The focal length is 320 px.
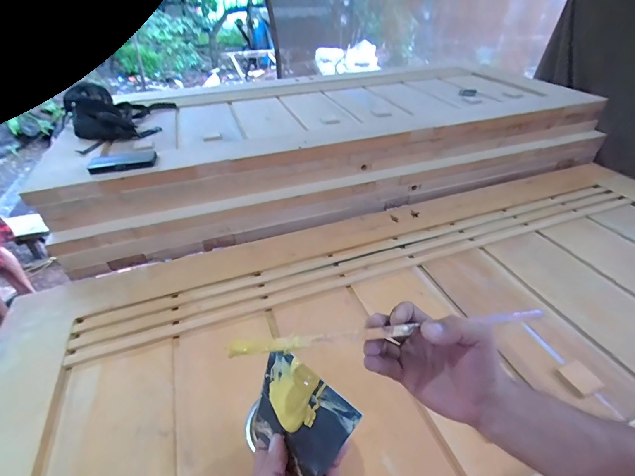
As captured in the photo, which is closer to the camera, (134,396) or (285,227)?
(134,396)

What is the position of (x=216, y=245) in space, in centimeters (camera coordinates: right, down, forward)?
(-32.8, 2.4, 104.5)

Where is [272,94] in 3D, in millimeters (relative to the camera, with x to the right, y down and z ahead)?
(-209, -662, 1487)

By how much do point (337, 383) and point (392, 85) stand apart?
1.39 meters

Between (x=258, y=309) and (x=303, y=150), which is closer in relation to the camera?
(x=258, y=309)

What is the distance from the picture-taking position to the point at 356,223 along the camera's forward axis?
3.410ft

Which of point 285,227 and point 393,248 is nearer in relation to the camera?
point 393,248

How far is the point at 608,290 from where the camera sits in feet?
2.73

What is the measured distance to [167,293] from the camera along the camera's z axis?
0.87 m

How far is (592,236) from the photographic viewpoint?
39.67 inches

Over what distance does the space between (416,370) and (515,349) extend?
46.3 centimetres

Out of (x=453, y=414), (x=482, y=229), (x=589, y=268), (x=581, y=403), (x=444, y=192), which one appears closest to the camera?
(x=453, y=414)

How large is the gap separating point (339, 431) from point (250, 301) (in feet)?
1.89

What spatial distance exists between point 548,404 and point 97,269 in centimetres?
106.2

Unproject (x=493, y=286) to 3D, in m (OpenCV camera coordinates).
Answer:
(0.466, 0.129, 0.850)

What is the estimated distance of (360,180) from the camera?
3.767 feet

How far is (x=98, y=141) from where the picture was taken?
39.99 inches

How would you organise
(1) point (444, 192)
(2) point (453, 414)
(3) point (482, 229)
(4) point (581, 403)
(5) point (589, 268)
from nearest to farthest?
1. (2) point (453, 414)
2. (4) point (581, 403)
3. (5) point (589, 268)
4. (3) point (482, 229)
5. (1) point (444, 192)

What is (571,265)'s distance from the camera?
894mm

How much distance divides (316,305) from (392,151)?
62.4 cm

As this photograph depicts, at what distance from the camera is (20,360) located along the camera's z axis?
70.1 centimetres

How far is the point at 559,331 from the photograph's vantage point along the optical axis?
0.72 meters

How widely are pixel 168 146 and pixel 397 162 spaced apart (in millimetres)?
779
